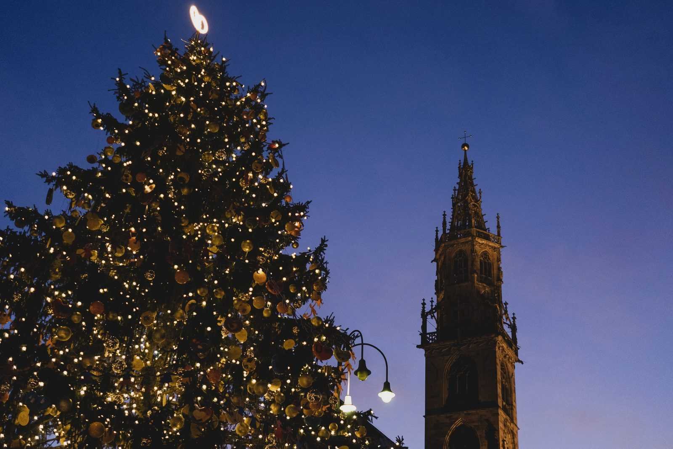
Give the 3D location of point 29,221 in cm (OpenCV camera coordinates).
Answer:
(-421, -4, 859)

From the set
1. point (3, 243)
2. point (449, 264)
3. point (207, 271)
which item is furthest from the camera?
point (449, 264)

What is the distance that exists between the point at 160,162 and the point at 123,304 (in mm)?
2501

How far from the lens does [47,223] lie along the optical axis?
8.59 metres

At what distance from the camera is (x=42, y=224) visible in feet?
28.1

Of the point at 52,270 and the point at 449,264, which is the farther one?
the point at 449,264

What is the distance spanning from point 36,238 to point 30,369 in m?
1.81

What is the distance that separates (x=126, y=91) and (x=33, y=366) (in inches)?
193

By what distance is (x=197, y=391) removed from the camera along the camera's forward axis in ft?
27.9

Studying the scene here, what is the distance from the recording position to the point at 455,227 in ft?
150

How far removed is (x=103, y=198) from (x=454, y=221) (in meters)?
38.9

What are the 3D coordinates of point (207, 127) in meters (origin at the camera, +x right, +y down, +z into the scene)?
(-2.14, -1.62, 10.46)

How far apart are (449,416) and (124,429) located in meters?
31.8

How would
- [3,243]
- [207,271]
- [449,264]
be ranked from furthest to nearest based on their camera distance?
[449,264], [207,271], [3,243]

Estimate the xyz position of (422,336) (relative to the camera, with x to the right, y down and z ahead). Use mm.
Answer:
(5567, 7269, 40594)

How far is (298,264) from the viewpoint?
10.1m

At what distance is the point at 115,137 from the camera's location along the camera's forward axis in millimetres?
10227

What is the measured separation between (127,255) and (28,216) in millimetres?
1432

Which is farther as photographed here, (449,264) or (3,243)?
(449,264)

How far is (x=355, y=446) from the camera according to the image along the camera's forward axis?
9.27 m

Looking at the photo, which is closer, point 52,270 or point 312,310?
point 52,270

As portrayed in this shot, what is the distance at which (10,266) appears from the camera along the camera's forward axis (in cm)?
816

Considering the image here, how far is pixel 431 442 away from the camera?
3669cm
